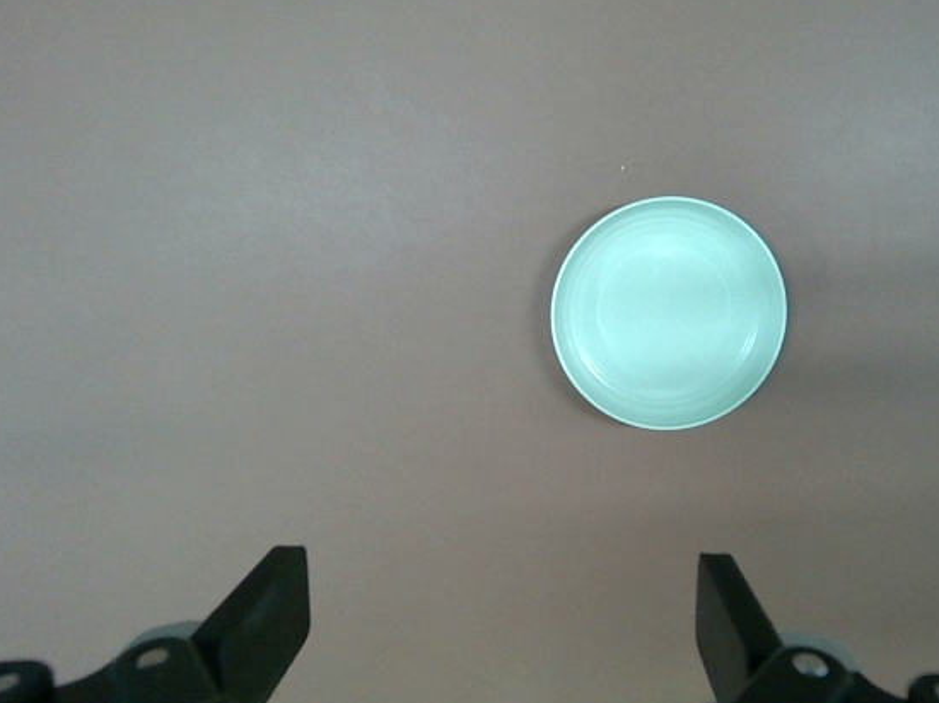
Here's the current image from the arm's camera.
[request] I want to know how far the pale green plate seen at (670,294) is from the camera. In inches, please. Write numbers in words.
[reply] twenty-one inches
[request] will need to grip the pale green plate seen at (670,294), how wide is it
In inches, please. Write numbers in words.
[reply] seven inches
